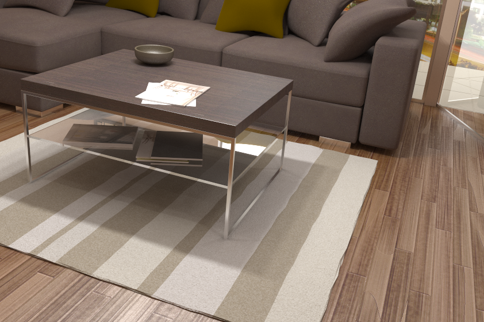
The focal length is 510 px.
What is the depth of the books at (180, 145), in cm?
254.5
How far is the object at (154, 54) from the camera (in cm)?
291.1
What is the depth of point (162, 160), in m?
2.537
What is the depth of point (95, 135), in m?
2.584
